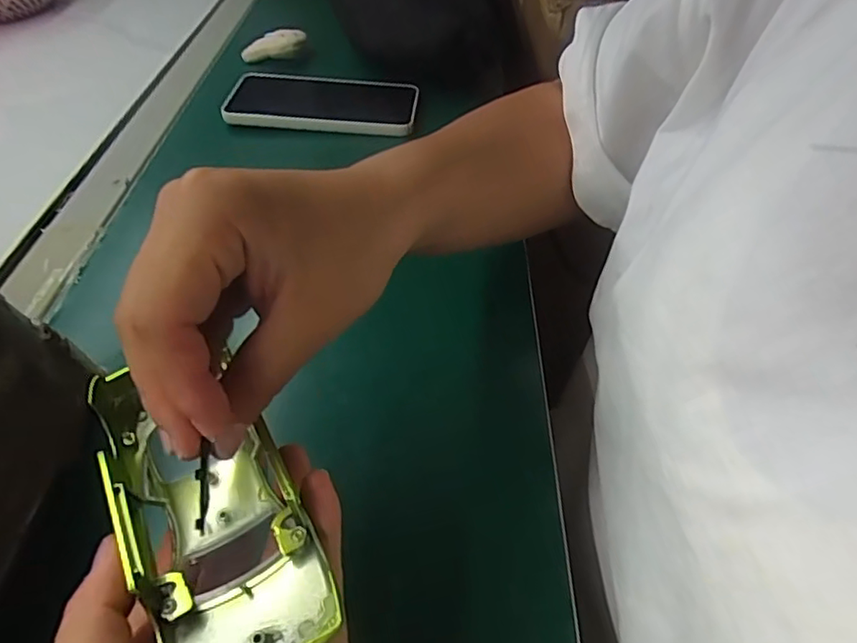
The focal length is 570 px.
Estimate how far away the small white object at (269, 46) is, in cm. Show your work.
Edge pixels: (241, 51), (306, 42)
Real span ~ 6.8 cm
Apparent span = sqrt((306 - 241)**2 + (51 - 42)**2) = 66 px
Depth = focal length * real span / apparent span = 570 * 6.8 / 66 = 58.7 cm
